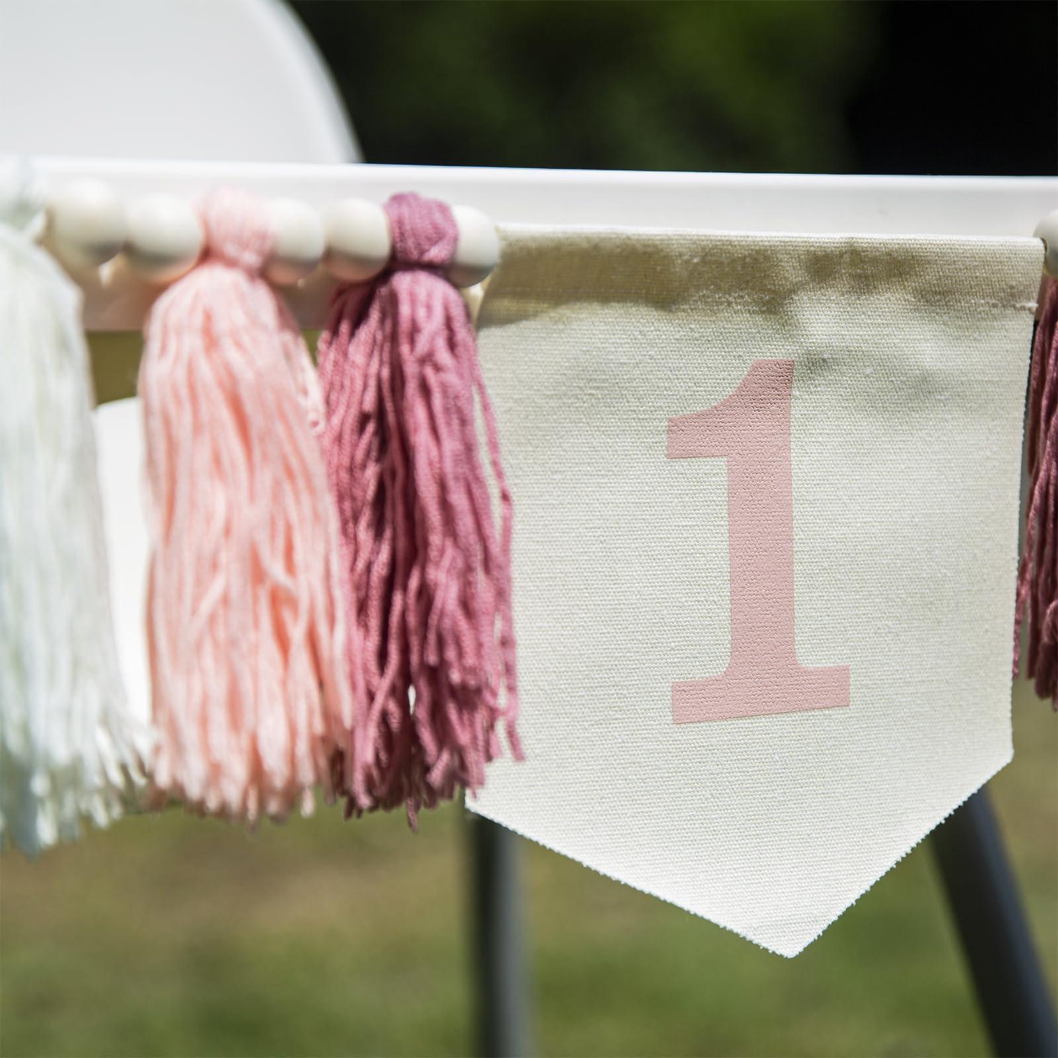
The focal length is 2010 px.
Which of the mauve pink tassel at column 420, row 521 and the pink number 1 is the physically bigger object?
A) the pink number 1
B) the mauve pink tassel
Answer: B
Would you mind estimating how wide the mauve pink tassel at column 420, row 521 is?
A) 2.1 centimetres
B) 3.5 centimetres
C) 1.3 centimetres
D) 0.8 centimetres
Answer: B
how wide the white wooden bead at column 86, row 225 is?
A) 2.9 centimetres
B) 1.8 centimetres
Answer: B
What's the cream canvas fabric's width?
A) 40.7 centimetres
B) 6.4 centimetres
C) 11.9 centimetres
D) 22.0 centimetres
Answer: C
